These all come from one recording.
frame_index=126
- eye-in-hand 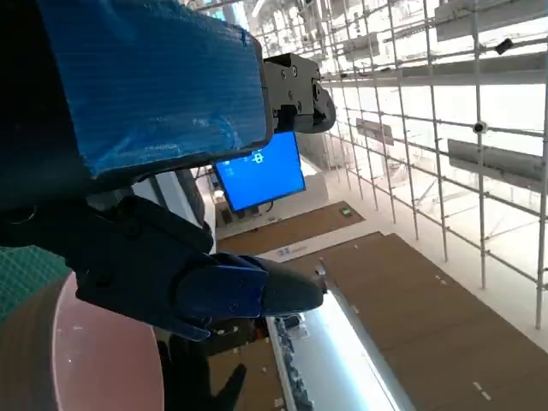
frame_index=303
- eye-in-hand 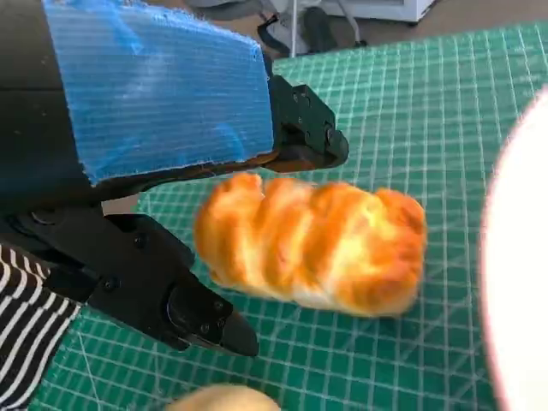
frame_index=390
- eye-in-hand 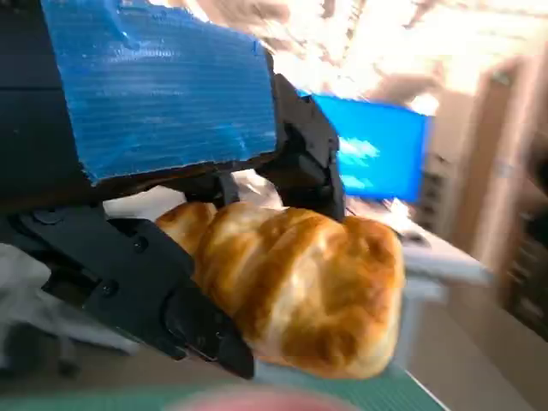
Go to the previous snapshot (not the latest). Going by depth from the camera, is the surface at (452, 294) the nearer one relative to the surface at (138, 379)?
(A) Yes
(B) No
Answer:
(A)
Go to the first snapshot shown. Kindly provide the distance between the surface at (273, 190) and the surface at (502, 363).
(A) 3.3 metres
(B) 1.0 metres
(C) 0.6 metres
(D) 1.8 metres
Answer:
(D)
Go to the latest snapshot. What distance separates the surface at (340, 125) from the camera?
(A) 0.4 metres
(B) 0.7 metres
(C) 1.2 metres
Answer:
(C)
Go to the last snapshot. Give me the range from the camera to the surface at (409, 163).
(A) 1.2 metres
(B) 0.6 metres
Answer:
(A)
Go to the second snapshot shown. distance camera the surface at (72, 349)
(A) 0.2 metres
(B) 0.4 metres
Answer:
(A)
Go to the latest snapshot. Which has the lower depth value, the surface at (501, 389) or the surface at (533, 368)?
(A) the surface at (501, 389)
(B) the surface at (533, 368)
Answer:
(A)
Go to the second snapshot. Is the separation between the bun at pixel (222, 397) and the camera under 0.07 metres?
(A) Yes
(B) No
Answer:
(B)
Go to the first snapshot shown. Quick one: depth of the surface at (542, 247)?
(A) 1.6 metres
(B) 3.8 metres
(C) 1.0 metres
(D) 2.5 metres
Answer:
(D)
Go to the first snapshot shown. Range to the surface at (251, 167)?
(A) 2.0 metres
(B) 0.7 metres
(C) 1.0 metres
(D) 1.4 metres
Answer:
(D)
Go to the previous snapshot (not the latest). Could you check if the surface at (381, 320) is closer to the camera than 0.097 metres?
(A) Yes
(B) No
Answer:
(B)
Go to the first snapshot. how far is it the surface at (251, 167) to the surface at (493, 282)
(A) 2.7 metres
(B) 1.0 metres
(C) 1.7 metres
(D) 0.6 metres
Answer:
(A)
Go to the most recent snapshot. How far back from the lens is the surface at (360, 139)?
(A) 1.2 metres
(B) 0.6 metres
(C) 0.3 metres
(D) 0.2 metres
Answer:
(A)
